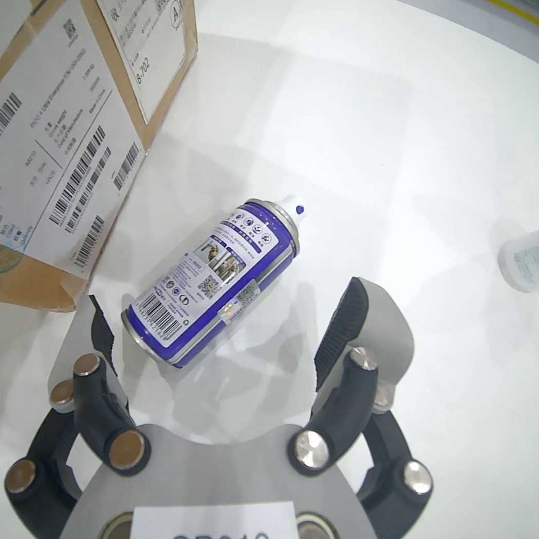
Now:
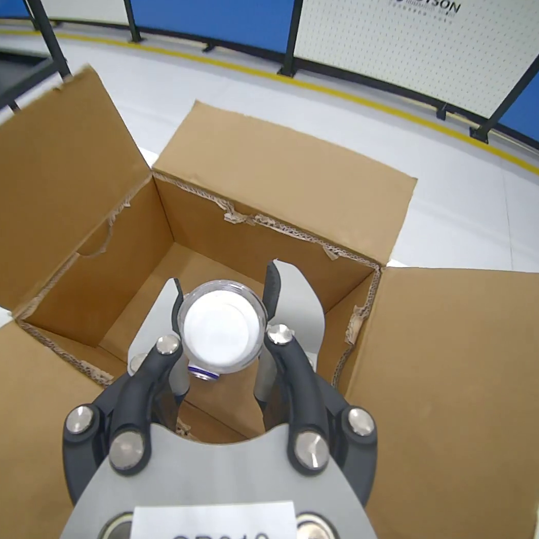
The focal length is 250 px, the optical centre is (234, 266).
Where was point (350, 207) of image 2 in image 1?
out of view
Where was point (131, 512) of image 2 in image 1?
on the gripper
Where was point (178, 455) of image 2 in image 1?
on the gripper
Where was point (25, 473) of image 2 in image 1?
out of view
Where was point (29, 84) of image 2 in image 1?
out of view
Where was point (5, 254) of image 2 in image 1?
out of view
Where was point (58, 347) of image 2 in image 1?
out of view
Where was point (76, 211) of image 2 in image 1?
out of view
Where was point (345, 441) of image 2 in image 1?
on the gripper
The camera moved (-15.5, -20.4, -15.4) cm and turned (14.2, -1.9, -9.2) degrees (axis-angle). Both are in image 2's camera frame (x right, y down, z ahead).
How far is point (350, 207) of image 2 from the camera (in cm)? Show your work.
Match in image 1: out of view, so can't triangulate
Estimated depth ≈ 27.6 cm
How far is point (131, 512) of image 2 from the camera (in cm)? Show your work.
Match in image 1: it moves with the camera, so can't triangulate
Estimated depth ≈ 4.8 cm
